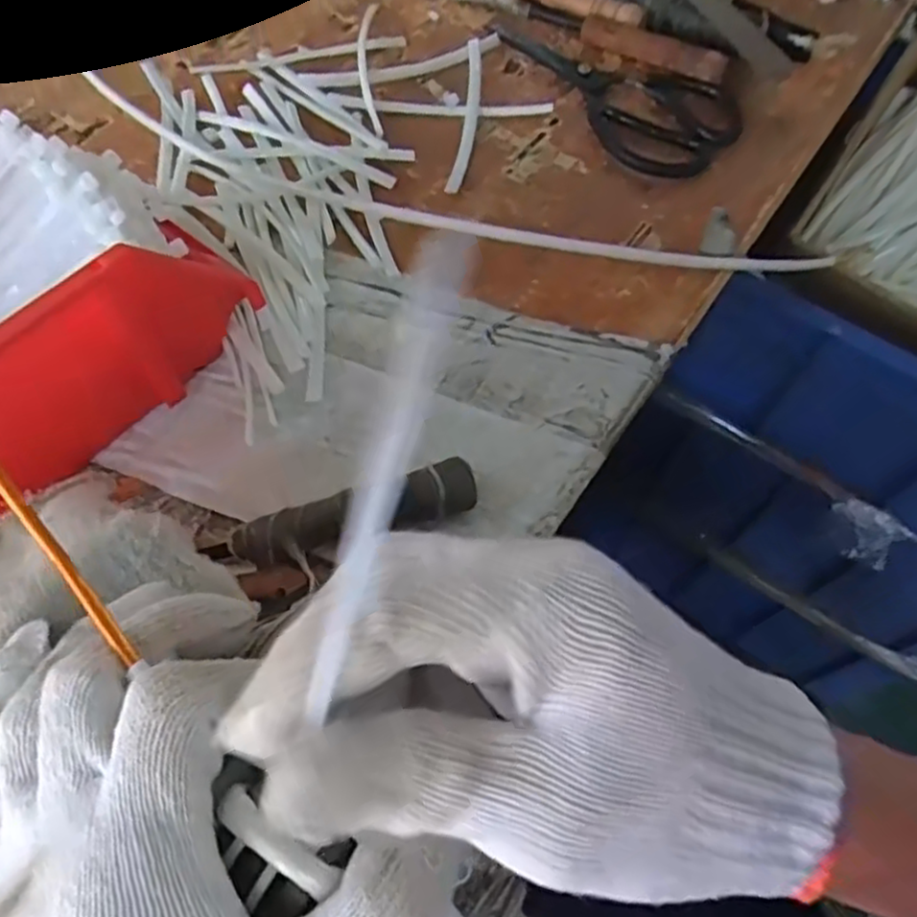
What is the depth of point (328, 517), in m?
0.378
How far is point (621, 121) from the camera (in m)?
0.585
